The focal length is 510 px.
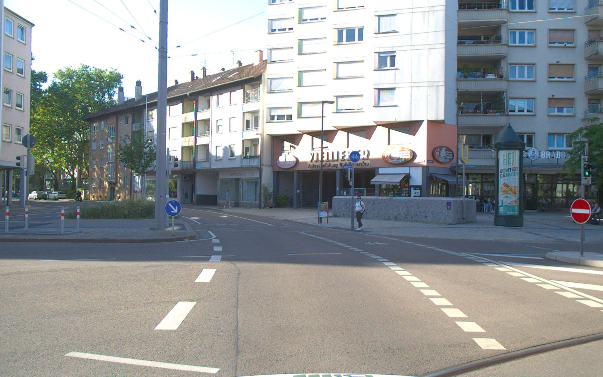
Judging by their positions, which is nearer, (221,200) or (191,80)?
(221,200)

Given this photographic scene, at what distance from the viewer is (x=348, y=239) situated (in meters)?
21.5

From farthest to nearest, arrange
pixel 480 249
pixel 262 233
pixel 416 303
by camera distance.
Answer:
1. pixel 262 233
2. pixel 480 249
3. pixel 416 303

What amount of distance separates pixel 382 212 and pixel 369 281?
23613mm

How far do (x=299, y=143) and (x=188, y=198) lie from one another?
20.4 metres

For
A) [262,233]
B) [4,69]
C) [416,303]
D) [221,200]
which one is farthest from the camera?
[221,200]

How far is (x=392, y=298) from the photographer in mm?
7930

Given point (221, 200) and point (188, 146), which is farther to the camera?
point (188, 146)

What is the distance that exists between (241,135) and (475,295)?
46784mm

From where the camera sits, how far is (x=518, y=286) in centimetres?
933

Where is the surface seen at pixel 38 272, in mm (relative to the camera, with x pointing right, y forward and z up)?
(-5159, 9749, -1595)

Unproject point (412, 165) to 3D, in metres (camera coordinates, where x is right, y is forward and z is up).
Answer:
(8.29, 39.69, 1.52)

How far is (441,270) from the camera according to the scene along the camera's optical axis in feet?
37.1

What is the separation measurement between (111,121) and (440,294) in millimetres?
76503

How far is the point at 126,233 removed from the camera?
22.6 m

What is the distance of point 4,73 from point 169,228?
26491 mm

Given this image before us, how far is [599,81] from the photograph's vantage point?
134ft

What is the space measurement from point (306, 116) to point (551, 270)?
3621 cm

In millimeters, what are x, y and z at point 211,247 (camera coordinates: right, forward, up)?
(-3215, 17094, -1992)

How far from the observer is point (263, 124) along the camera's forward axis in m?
51.4

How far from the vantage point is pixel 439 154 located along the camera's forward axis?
130ft

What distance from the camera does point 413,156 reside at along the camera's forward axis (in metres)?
39.5
